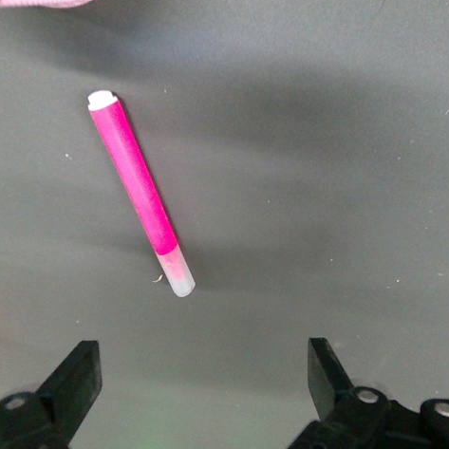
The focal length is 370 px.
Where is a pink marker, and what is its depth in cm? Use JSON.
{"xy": [106, 111], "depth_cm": 17.9}
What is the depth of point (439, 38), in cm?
17.2
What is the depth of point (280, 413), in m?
0.335
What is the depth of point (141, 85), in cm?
18.6
